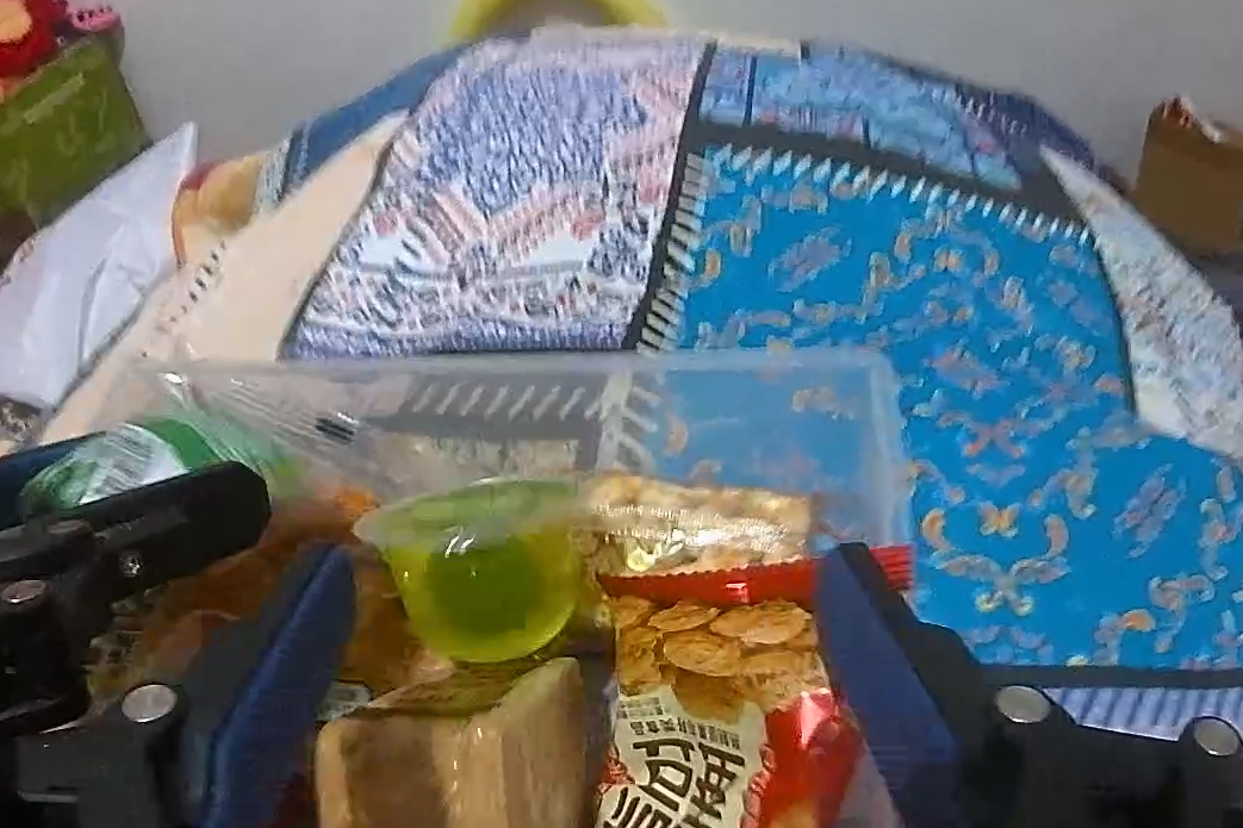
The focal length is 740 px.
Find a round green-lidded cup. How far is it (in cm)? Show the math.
Pixel: (485, 561)
Edge pixels: (399, 593), (578, 553)
Apparent size = √((578 − 399)² + (593 − 553)²) = 183 px
True size ≈ 4.3 cm
Distance = focal length × true size / apparent size = 740 × 4.3 / 183 = 17.4 cm
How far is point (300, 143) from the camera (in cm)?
59.1
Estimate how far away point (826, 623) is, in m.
0.104
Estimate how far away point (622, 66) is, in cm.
42.5
